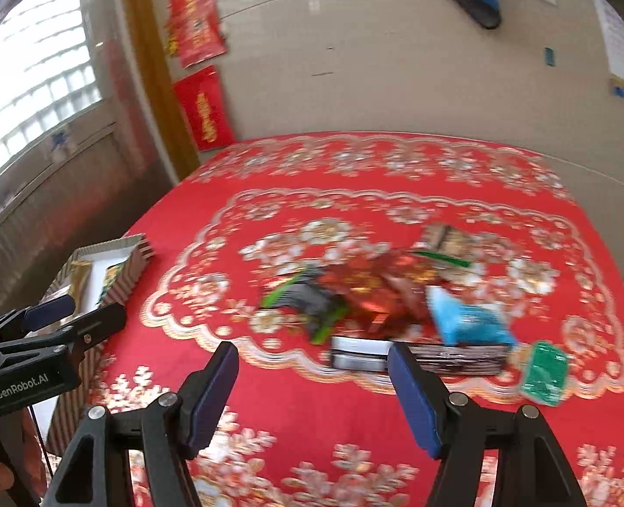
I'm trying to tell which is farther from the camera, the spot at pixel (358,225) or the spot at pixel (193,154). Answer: spot at pixel (193,154)
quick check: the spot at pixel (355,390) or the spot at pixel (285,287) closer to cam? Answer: spot at pixel (355,390)
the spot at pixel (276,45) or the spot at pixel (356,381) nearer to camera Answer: spot at pixel (356,381)
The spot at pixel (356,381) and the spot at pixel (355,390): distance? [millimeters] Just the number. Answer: 8
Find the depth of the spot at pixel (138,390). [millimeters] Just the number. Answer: 193
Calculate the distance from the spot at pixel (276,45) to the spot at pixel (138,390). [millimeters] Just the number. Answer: 720
